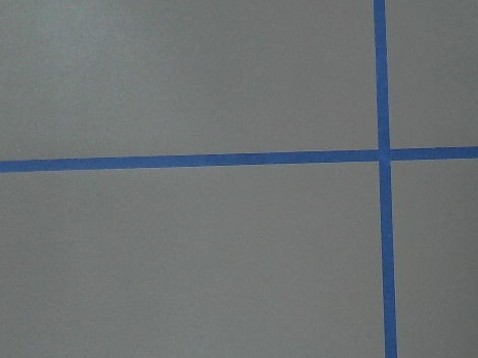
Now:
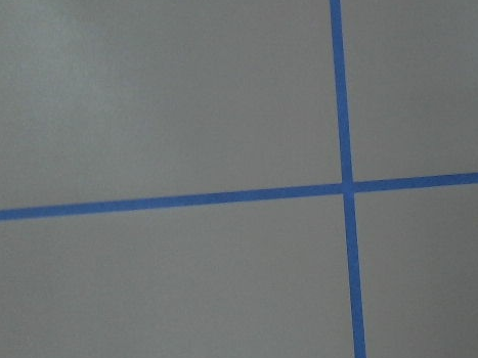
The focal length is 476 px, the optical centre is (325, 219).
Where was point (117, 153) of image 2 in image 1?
[141, 108]
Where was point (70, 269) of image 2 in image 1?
[87, 228]
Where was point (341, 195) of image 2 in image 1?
[376, 163]
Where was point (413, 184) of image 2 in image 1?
[453, 155]
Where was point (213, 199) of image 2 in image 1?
[241, 161]
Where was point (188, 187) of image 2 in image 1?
[215, 147]
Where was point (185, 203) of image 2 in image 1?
[212, 163]
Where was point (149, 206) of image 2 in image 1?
[174, 165]
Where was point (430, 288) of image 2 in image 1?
[466, 265]
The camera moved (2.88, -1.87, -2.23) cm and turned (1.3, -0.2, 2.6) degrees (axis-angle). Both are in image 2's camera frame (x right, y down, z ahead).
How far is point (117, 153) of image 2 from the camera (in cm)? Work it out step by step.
Same point in image 1: (141, 108)
Lens distortion: small
With the camera's turn undone = (141, 108) rotated by (-1.3, 0.2, -2.6) degrees = (139, 128)
Shift in y = 128 − 153 = -25 px
Pixels from centre = 128 − 219 = -91 px
Depth = (focal length × move down − pixels from centre × move ahead) / shift = (476 × (-1.87) − (-91) × (-2.23)) / (-25) = (-890.12 − 202.93) / (-25) = -1093.05 / (-25) = 43.7 cm
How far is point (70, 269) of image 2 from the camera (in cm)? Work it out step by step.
Same point in image 1: (87, 228)
Lens distortion: small
With the camera's turn undone = (87, 228) rotated by (-1.3, 0.2, -2.6) degrees = (90, 250)
Shift in x = 90 − 70 = 20 px
Pixels from centre = 90 − 325 = -235 px
Depth = (focal length × move right − pixels from centre × move ahead) / shift = (476 × 2.88 − (-235) × (-2.23)) / 20 = (1370.88 − 524.05) / 20 = 846.83 / 20 = 42.3 cm
